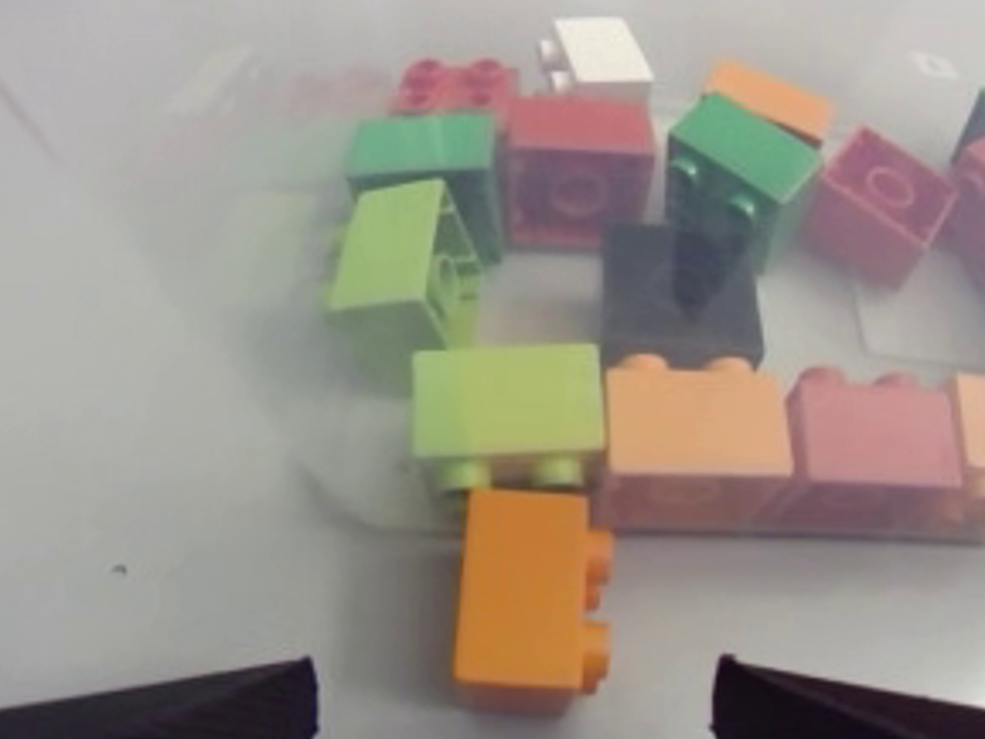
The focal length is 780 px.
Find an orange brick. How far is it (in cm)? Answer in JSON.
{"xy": [529, 665], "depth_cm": 11.2}
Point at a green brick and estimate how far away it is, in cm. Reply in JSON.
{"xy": [741, 165], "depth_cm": 5.6}
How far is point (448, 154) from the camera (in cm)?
6.3
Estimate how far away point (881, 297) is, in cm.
7.5
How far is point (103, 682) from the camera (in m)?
0.139
